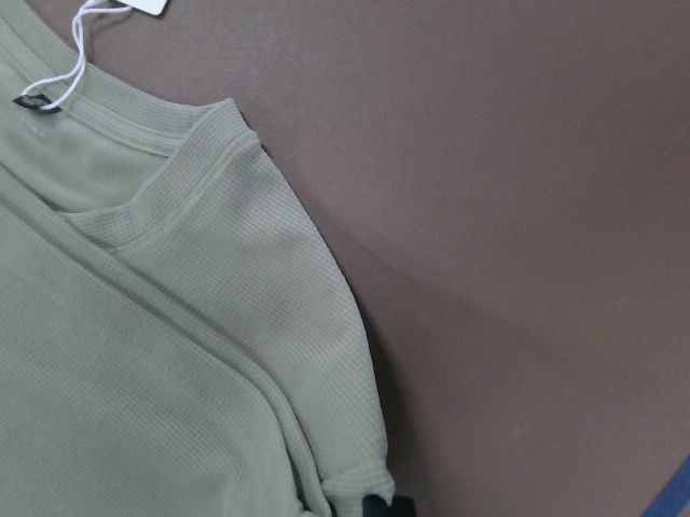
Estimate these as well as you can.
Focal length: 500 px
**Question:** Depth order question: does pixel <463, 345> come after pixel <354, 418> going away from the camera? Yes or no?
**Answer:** Yes.

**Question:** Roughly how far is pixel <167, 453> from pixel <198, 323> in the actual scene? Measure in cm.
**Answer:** 5.8

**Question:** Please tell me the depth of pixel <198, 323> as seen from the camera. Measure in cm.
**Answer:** 22.2

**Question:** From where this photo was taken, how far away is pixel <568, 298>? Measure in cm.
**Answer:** 20.4

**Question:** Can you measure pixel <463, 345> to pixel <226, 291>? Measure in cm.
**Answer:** 10.5

